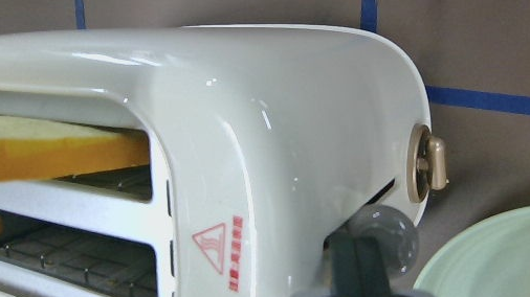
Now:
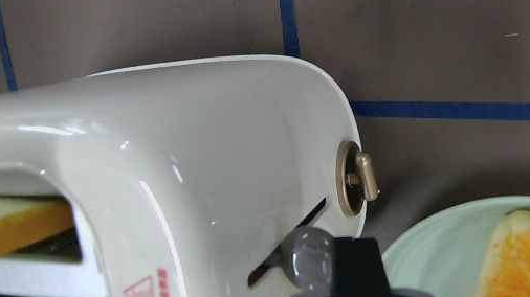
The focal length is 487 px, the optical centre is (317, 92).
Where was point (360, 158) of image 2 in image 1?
[434, 143]
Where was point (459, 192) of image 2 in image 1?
[529, 195]
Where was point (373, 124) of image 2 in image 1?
[445, 113]
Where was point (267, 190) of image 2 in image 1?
[348, 154]
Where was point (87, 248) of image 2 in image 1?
[159, 187]
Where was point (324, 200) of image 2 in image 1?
[393, 181]
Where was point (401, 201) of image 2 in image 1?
[464, 197]
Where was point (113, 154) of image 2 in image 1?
[202, 91]
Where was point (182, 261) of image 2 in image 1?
[260, 211]
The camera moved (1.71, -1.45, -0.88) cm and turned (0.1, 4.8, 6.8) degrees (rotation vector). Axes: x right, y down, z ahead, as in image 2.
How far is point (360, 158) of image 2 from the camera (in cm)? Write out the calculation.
Match in image 1: (434, 143)
Lens distortion: small
With the camera's turn undone = (434, 143) rotated by (-0.1, -4.8, -6.8) degrees = (397, 131)
Disparity in x = 397 - 360 = 37 px
Pixels from centre = 397 - 317 = 80 px
Depth = (focal length · move right - pixels from centre · move ahead) / disparity = (487 · 1.71 - 80 · (-0.88)) / 37 = (832.77 - (-70.4)) / 37 = 903.17 / 37 = 24.4 cm
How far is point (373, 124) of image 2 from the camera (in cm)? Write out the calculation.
Match in image 1: (445, 113)
Lens distortion: small
With the camera's turn undone = (445, 113) rotated by (-0.1, -4.8, -6.8) degrees = (404, 101)
Disparity in x = 404 - 373 = 31 px
Pixels from centre = 404 - 317 = 87 px
Depth = (focal length · move right - pixels from centre · move ahead) / disparity = (487 · 1.71 - 87 · (-0.88)) / 31 = (832.77 - (-76.56)) / 31 = 909.33 / 31 = 29.3 cm
